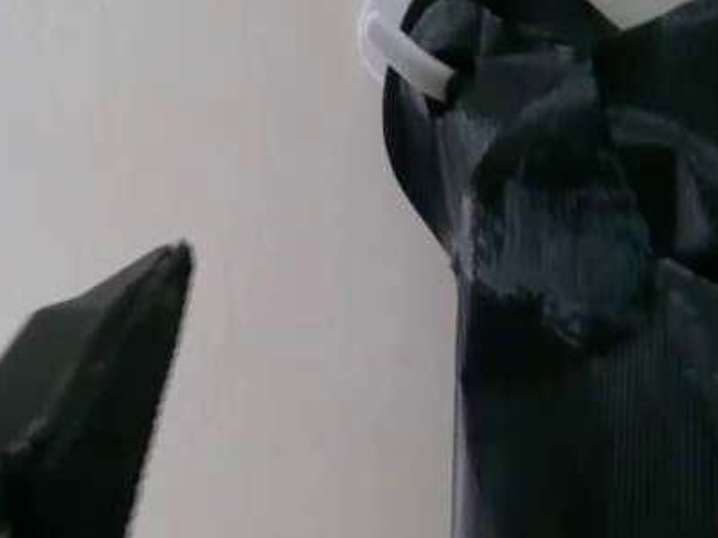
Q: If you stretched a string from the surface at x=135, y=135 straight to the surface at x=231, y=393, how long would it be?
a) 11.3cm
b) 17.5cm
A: a
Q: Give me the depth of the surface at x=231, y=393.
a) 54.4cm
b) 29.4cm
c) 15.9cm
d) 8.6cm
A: b
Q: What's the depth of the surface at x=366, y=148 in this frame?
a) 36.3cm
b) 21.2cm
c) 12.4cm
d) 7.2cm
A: b
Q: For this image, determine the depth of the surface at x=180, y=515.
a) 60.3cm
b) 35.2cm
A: b
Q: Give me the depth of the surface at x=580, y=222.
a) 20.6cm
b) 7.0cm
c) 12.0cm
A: c
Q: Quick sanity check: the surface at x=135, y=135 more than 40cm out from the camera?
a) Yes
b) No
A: b
